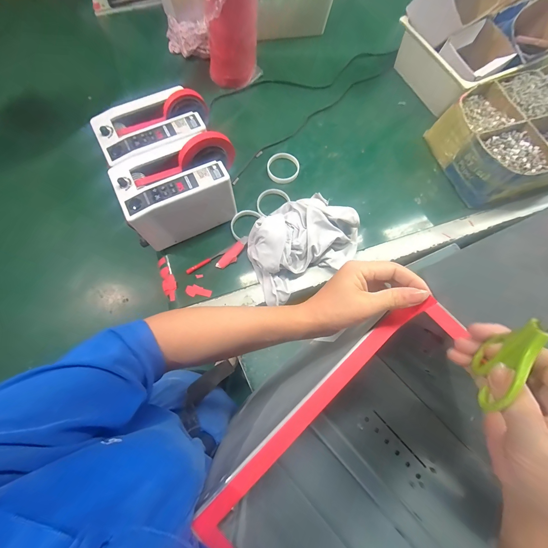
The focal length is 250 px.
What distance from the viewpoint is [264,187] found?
0.644m

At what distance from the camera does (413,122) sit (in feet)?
2.346

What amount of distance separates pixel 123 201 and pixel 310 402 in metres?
0.476

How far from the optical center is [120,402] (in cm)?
22.3

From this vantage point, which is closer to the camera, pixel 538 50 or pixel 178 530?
pixel 178 530

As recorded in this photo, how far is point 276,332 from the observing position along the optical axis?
0.808ft

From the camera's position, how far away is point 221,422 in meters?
0.408

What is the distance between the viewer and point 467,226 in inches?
24.04

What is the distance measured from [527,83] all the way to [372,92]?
0.362 meters

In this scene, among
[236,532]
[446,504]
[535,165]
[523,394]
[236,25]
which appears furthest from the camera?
[236,25]

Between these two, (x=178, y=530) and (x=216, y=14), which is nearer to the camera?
(x=178, y=530)

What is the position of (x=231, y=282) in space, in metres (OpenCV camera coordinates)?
(-0.099, 0.019, 0.582)

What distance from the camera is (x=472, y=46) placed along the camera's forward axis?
0.665 m

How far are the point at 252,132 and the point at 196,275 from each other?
1.462 feet

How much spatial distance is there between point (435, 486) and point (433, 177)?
0.699 m

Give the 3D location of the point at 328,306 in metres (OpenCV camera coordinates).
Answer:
(0.050, 0.030, 0.225)

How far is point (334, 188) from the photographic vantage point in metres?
0.644

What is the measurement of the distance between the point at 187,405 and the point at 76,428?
0.212m

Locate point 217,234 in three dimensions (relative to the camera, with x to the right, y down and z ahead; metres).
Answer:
(-0.135, -0.096, 0.593)

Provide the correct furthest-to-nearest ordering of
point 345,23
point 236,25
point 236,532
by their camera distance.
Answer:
point 345,23, point 236,25, point 236,532

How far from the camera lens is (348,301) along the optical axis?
218 mm

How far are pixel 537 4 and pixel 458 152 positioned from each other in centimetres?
49.5

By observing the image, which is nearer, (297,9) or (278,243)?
(278,243)
